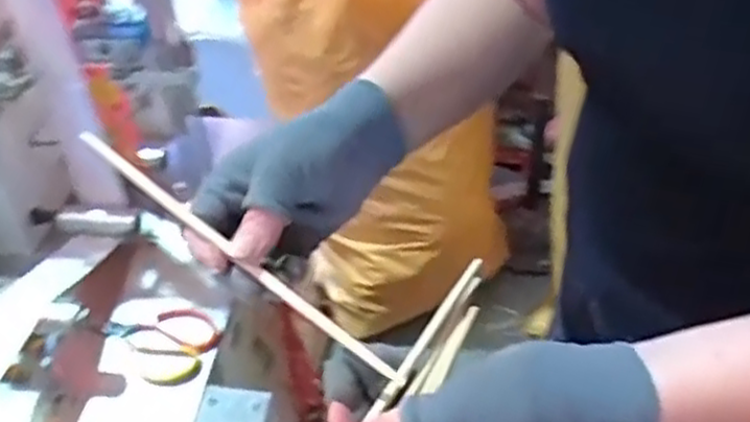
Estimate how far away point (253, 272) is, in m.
0.423
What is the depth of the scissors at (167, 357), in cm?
92.0
